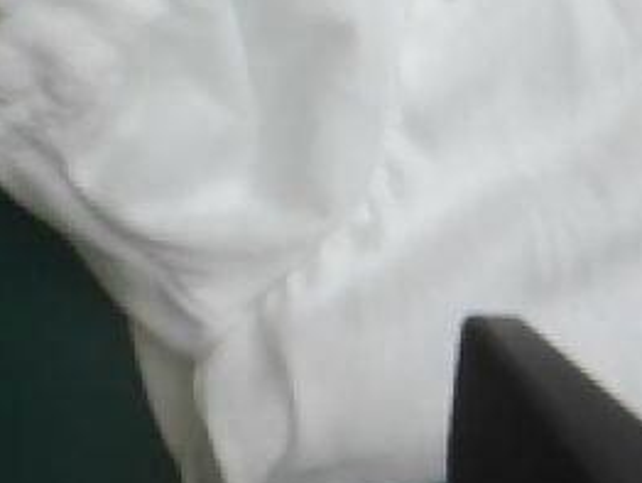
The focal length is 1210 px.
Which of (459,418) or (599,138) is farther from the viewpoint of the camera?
(599,138)

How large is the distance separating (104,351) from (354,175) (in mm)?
54

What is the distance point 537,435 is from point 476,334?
1.7cm

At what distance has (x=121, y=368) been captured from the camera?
214 millimetres

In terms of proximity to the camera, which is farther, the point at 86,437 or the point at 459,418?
the point at 86,437

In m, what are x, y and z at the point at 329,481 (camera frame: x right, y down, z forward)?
(0.001, 0.042, 0.223)

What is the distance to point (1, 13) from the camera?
179mm

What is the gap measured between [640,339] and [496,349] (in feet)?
0.424

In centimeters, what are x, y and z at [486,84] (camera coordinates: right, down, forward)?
(2.9, -2.7, 21.3)

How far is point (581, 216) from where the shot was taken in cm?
22.5

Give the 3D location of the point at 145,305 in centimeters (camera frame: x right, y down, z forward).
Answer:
(-2.8, 1.0, 19.8)

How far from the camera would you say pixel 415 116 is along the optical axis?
0.209 meters

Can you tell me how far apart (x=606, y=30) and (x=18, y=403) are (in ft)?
0.399

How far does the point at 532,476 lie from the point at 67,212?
0.338ft

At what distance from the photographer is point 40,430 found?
0.214 metres

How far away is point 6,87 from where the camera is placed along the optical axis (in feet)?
0.573

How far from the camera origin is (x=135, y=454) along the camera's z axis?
0.219 meters

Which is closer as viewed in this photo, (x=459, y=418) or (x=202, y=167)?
(x=459, y=418)

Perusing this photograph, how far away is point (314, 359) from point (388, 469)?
3.1 cm

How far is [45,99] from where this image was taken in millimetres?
177

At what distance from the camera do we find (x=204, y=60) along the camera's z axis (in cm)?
18.3
